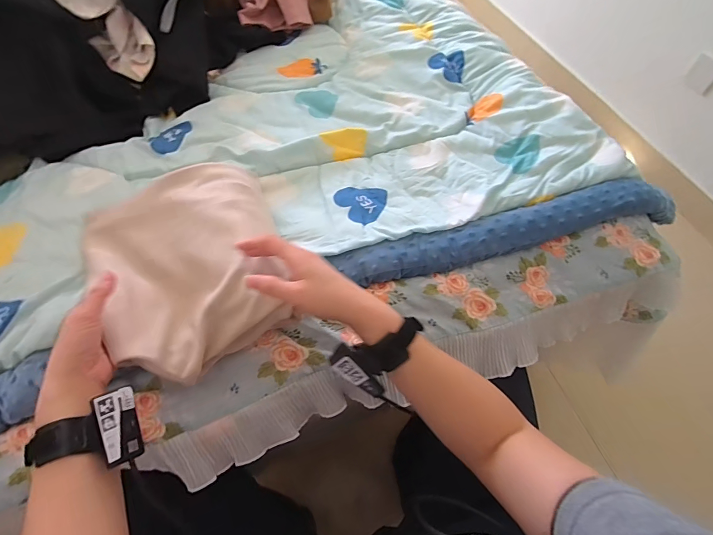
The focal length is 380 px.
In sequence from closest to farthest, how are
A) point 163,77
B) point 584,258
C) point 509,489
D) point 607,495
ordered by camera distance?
1. point 607,495
2. point 509,489
3. point 584,258
4. point 163,77

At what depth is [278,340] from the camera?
512 mm

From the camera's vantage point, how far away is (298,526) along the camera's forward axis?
1.897 ft

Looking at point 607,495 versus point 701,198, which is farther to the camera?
point 701,198

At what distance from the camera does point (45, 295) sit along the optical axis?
509mm

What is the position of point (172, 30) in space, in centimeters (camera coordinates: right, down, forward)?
(-35.8, -46.0, 73.6)

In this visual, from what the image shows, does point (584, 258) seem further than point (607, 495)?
Yes

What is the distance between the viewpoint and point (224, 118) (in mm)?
711

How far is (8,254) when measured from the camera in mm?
555

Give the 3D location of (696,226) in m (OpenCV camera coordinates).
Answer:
(1.069, -0.129, 1.192)

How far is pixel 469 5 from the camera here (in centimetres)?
207.0

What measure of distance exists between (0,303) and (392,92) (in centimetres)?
71.2

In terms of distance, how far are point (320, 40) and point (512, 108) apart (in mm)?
471

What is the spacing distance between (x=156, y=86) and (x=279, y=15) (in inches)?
12.52

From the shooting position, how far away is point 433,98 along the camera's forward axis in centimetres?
75.2

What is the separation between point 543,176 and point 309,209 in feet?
1.26

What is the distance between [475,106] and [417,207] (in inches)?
11.45

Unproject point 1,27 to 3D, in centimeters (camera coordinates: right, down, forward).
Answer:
(-57.1, -38.7, 60.9)

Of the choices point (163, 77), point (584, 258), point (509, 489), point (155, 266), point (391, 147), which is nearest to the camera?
point (509, 489)

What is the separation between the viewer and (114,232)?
0.53m

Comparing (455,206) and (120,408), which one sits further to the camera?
(455,206)

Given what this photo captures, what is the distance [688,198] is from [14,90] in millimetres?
1749

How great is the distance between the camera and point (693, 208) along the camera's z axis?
3.872ft
